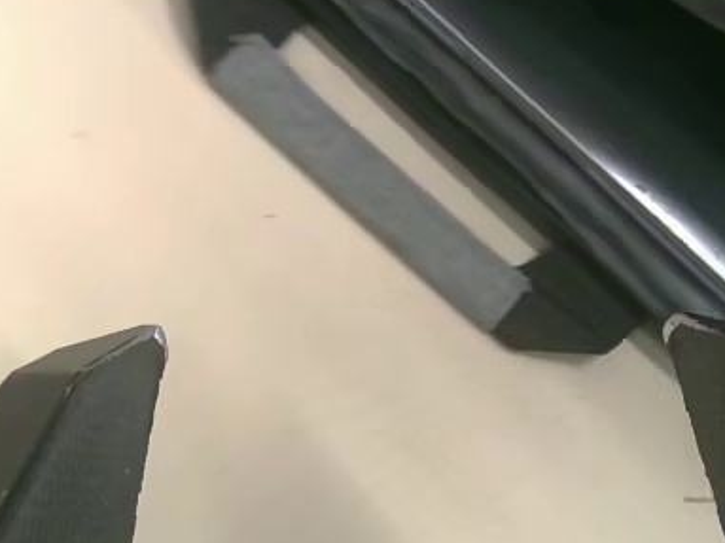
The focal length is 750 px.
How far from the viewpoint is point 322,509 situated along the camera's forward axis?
5.40 inches

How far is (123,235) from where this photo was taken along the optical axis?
0.15m

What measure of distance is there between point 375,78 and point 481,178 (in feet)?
0.14

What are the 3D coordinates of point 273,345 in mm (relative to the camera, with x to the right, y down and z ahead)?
(-19, 15, 155)

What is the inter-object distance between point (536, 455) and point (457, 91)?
0.10 metres

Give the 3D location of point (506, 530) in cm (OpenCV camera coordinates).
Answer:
(3.0, 5.5, 15.7)

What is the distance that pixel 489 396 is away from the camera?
18.0 centimetres

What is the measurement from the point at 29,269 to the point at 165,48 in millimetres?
84

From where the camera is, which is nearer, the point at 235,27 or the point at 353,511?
the point at 353,511

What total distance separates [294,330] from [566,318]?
0.08 m

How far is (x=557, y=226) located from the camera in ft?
0.71

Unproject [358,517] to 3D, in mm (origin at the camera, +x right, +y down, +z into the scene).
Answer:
(-1, 47, 140)

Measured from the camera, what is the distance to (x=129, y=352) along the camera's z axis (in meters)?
0.09

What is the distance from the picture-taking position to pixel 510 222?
22.1 centimetres

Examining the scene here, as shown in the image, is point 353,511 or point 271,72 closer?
point 353,511

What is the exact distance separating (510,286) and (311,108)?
7.2cm

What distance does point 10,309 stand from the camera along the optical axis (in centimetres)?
12.9

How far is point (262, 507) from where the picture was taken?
13.0cm

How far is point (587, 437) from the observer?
0.19 m

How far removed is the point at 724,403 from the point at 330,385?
3.42 inches
